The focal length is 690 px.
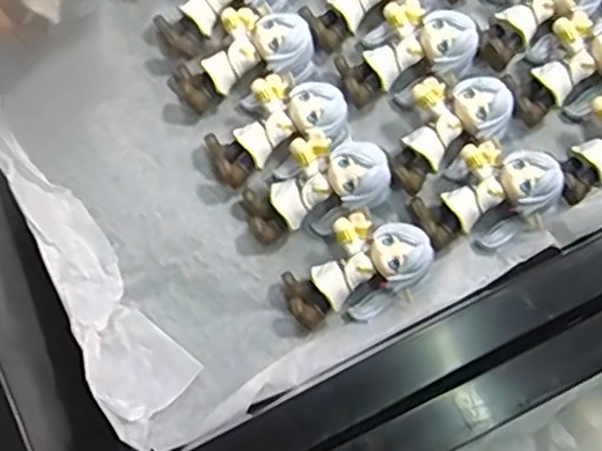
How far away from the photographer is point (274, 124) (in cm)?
29.9

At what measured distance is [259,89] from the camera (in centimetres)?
30.2

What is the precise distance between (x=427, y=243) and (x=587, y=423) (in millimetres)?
91

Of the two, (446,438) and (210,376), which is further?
(210,376)

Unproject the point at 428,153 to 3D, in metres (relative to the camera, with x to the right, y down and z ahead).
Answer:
(0.055, -0.031, 0.299)

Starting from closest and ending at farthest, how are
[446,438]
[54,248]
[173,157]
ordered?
[446,438] < [54,248] < [173,157]

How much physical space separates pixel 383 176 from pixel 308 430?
116 millimetres

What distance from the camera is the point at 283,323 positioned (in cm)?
30.0

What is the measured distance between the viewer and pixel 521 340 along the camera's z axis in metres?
0.215

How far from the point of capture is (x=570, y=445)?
0.865ft

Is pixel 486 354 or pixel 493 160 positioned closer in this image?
pixel 486 354

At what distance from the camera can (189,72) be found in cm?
32.7

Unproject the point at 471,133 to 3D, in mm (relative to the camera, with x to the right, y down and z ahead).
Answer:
(74, -40, 299)

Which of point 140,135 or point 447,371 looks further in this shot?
point 140,135

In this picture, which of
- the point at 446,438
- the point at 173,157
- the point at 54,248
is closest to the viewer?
the point at 446,438

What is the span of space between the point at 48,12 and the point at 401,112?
16.0cm

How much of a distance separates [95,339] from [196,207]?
72mm

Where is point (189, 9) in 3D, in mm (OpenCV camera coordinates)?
(-51, -98, 315)

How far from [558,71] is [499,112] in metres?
0.036

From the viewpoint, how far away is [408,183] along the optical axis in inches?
11.66

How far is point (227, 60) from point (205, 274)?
95 millimetres

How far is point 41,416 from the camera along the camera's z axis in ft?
0.922

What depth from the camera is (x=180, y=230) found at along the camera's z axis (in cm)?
30.1
